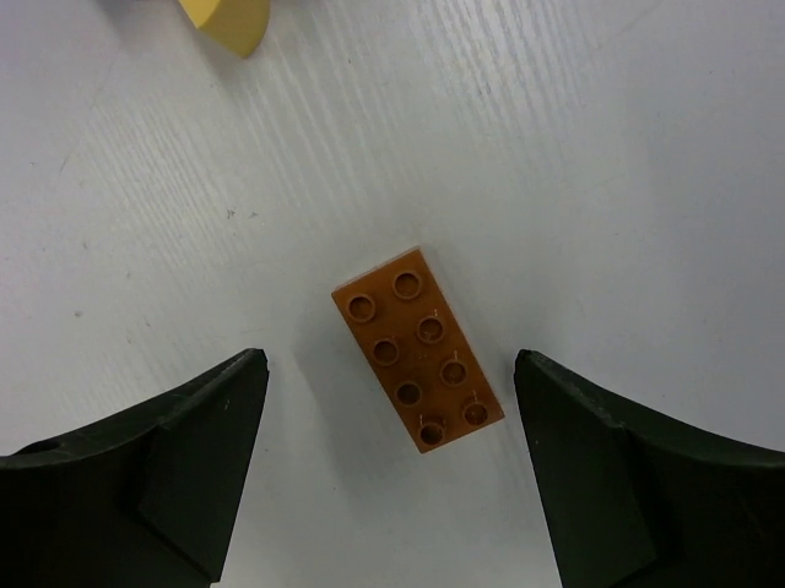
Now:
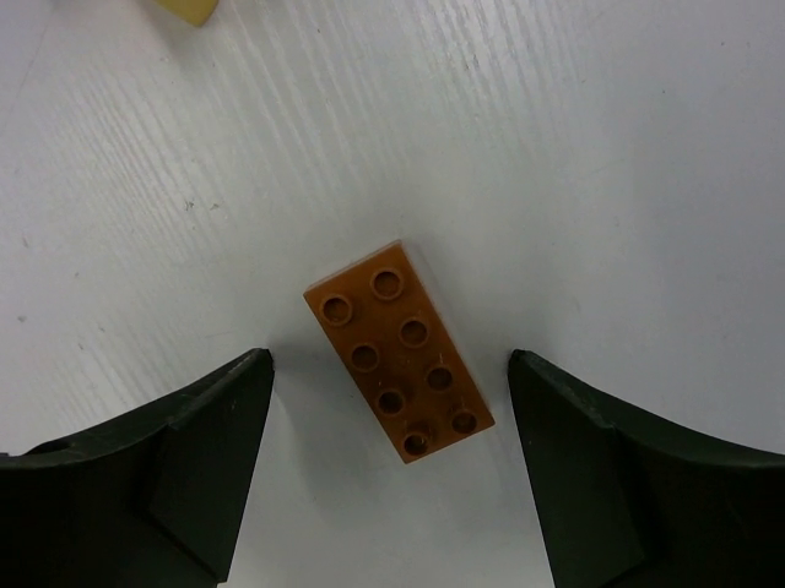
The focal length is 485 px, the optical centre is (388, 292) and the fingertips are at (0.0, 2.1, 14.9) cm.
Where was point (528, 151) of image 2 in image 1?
[535, 166]
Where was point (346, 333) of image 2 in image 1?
[369, 329]
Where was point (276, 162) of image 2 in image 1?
[309, 175]
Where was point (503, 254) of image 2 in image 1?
[513, 259]
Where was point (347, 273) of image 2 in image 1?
[371, 275]
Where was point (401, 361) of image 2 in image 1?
[419, 355]
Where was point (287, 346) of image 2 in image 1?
[314, 341]
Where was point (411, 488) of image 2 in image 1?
[427, 477]
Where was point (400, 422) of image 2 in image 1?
[417, 413]
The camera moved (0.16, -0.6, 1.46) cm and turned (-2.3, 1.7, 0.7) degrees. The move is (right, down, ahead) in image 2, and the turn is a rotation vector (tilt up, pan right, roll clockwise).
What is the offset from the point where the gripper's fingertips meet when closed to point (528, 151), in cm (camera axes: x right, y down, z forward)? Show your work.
Match in image 1: (535, 166)
Lens distortion: small
Corrected for the turn = (535, 166) rotated by (2.3, -1.7, -0.7) degrees = (519, 144)
Parallax in x = 519 - 528 = -9 px, too small to triangulate
Depth by eye ~ 13.3 cm
Right of the camera = (x - centre x) * depth / focal length = (528 - 388) * 13.3 / 485 = 3.8 cm
Down from the camera = (y - centre y) * depth / focal length = (151 - 292) * 13.3 / 485 = -3.9 cm
From the fingertips = (right, down, depth) - fingertips = (3.8, -3.9, 13.3) - (0.0, 2.1, 14.9) = (3.8, -6.0, -1.6) cm
If I closed now, would that point be between the fingertips? no
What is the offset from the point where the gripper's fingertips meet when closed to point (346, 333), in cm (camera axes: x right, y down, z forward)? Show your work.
Match in image 1: (369, 329)
Lens distortion: small
Corrected for the turn = (369, 329) rotated by (2.3, -1.7, -0.7) degrees = (355, 310)
Parallax in y = 310 - 333 = -23 px
Pixels from centre = 310 - 292 = 18 px
Depth = (focal length * move down - pixels from centre * move ahead) / parallax = (485 * (-0.6) - 18 * 1.46) / (-23) = (-291 - 26.28) / (-23) = -317.28 / (-23) = 13.8 cm
Right of the camera = (x - centre x) * depth / focal length = (346 - 388) * 13.8 / 485 = -1.2 cm
Down from the camera = (y - centre y) * depth / focal length = (333 - 292) * 13.8 / 485 = 1.2 cm
From the fingertips = (right, down, depth) - fingertips = (-1.2, 1.2, 13.8) - (0.0, 2.1, 14.9) = (-1.2, -0.9, -1.1) cm
If I closed now, would that point be between the fingertips? maybe
